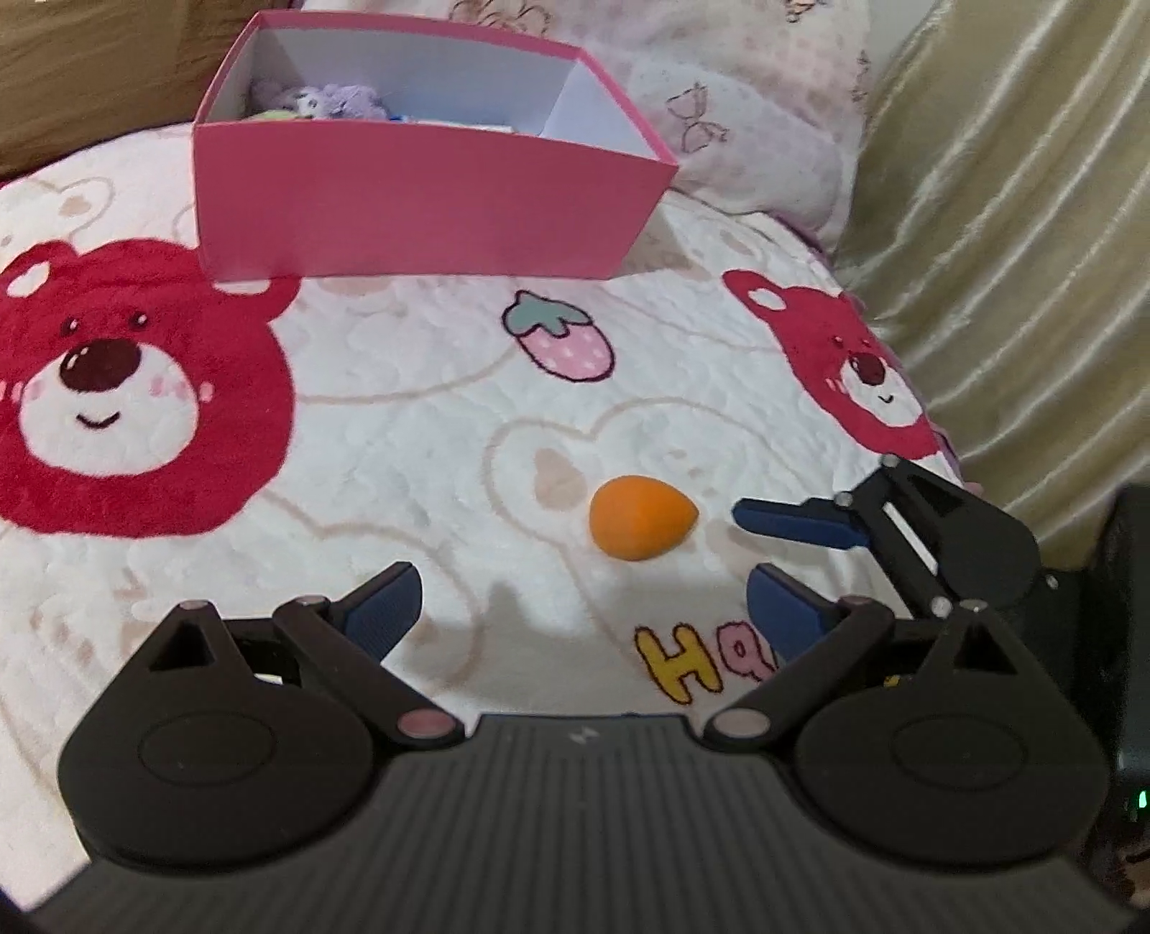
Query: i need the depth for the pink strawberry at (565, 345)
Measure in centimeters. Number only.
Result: 32.2
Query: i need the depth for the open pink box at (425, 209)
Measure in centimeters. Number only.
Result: 27.1
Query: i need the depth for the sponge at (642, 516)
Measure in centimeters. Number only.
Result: 23.8
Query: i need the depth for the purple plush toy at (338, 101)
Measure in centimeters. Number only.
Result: 31.9
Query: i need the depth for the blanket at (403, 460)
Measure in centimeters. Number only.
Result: 24.1
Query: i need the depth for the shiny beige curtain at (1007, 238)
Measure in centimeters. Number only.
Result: 55.7
